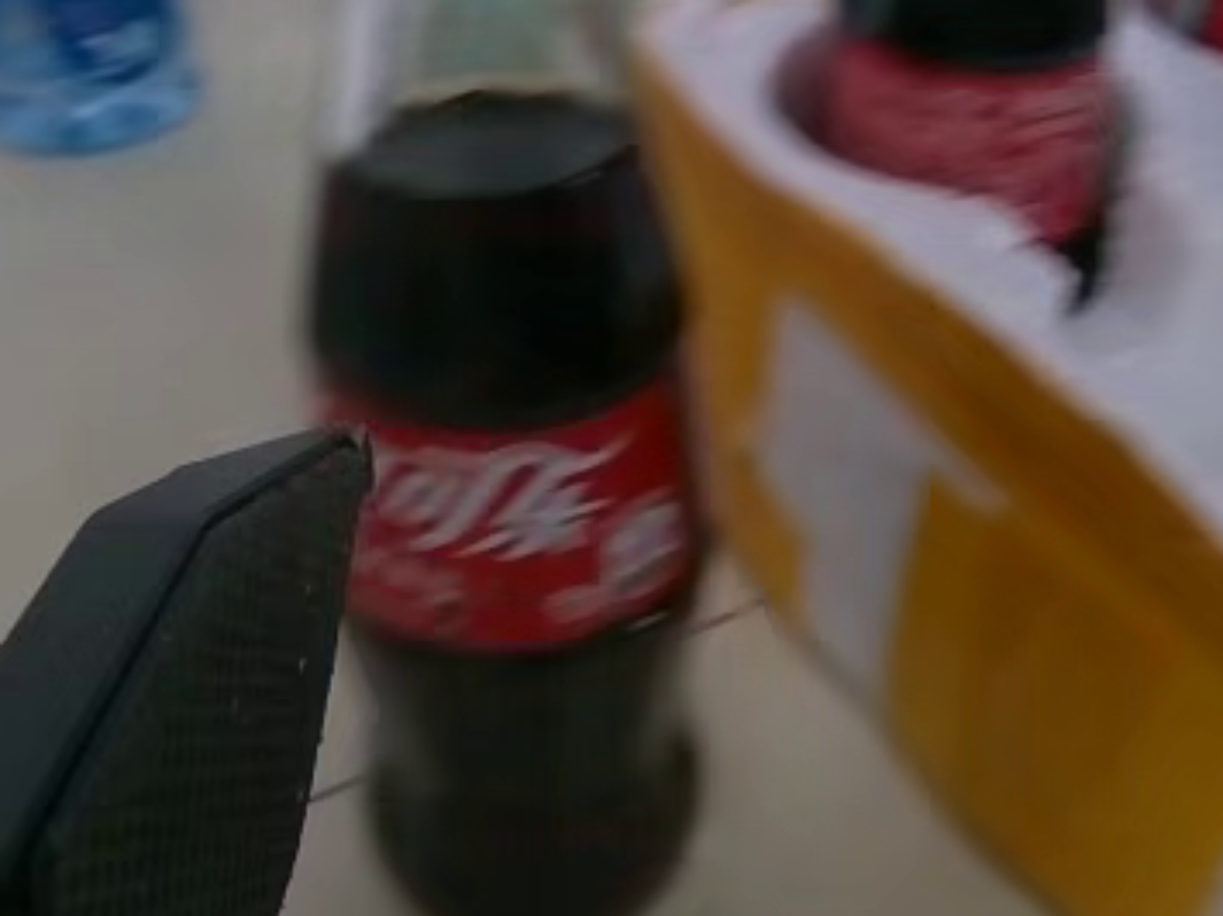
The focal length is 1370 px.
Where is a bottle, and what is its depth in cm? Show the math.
Location: (490, 259)
Endpoints: (313, 330), (680, 298)
Apparent size = sqrt((680 - 313)^2 + (330 - 298)^2) = 368 px
Actual size: about 4.3 cm
Depth = focal length * actual size / apparent size = 1370 * 4.3 / 368 = 16.0 cm
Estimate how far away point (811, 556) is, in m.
0.246
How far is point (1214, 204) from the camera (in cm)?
22.8
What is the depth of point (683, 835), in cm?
23.3
